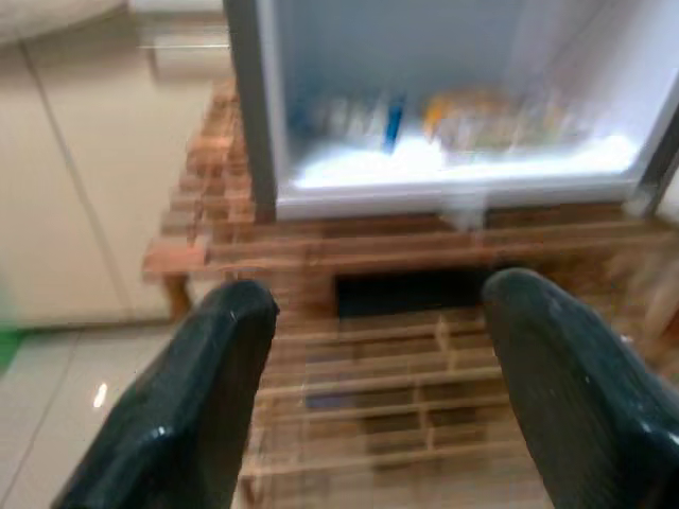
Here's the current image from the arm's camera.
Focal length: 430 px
Prompt: Less than 170 cm between the lens and the spot at (36, 442)? Write 1 for yes and 0 for no.
Response: 1

Prompt: i need the depth for the spot at (518, 151)
Use cm.
Response: It's roughly 44.8 cm from the lens.

Prompt: Compute the depth of the spot at (559, 349) in camera coordinates. Use cm.
Response: The camera is 6.9 cm from the spot at (559, 349).

Prompt: Between the spot at (36, 442) and the spot at (230, 137), how far is it in cm?
Response: approx 80.9 cm

